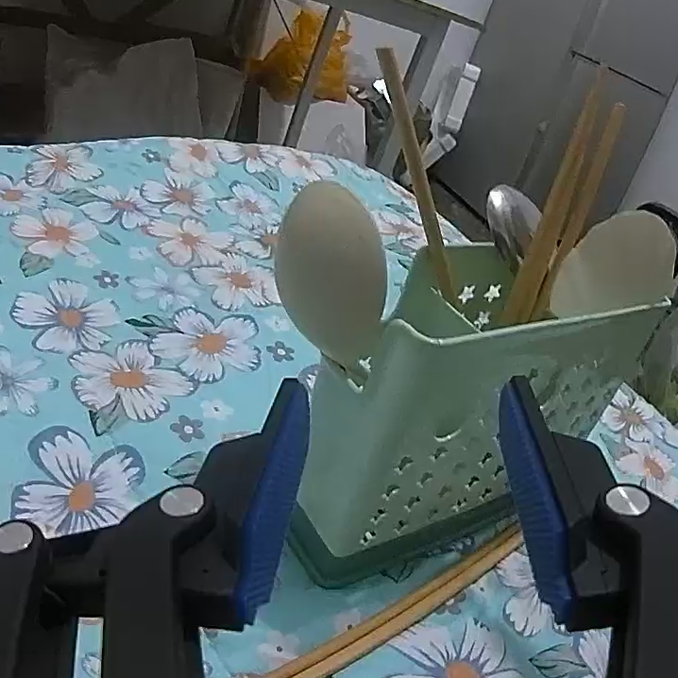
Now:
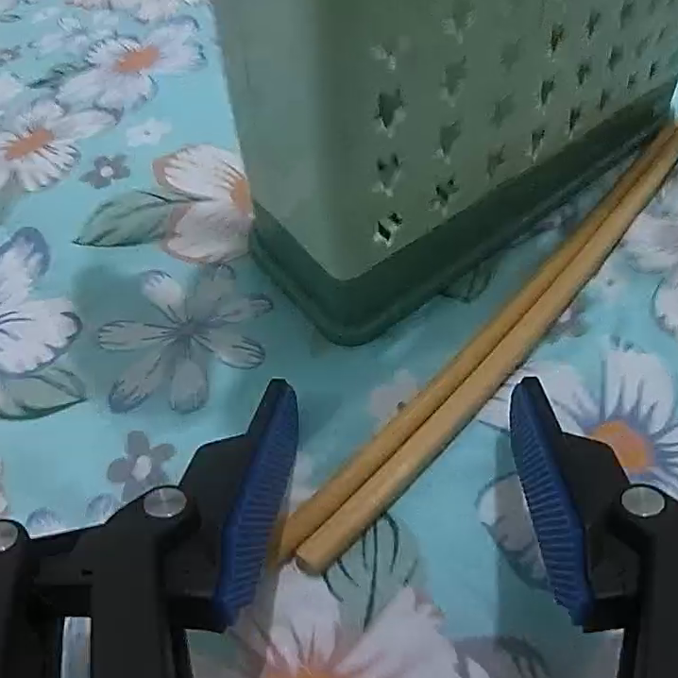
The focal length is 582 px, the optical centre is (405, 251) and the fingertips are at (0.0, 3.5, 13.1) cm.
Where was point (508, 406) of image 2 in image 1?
[406, 641]
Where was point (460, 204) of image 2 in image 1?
[407, 530]
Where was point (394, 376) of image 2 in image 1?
[349, 610]
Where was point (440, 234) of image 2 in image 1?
[392, 543]
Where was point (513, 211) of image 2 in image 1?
[434, 537]
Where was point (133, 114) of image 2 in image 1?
[206, 388]
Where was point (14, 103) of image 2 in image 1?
[115, 332]
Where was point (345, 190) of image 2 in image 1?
[357, 520]
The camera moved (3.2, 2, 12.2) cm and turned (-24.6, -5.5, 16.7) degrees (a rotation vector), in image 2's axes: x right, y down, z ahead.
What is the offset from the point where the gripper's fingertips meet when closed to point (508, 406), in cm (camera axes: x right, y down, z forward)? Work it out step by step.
Match in image 1: (406, 641)
Lens distortion: too large to triangulate
Depth by eye ≈ 13.8 cm
Right of the camera = (x - centre x) · depth / focal length = (508 - 405) · 13.8 / 582 = 2.4 cm
Down from the camera = (y - centre y) · depth / focal length = (406 - 251) · 13.8 / 582 = 3.7 cm
Offset = (right, down, depth) - fingertips = (2.4, 3.7, 13.8) - (0.0, 3.5, 13.1) = (2.4, 0.2, 0.7) cm
If I closed now, would that point be between the fingertips? maybe
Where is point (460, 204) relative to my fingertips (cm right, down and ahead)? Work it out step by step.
Match in image 1: (407, 530)
Lens distortion: too large to triangulate
Depth by eye ≈ 15.2 cm
Right of the camera = (x - centre x) · depth / focal length = (460 - 405) · 15.2 / 582 = 1.4 cm
Down from the camera = (y - centre y) · depth / focal length = (204 - 251) · 15.2 / 582 = -1.2 cm
Offset = (right, down, depth) - fingertips = (1.4, -1.2, 15.2) - (0.0, 3.5, 13.1) = (1.4, -4.7, 2.1) cm
If I closed now, would that point be between the fingertips? no
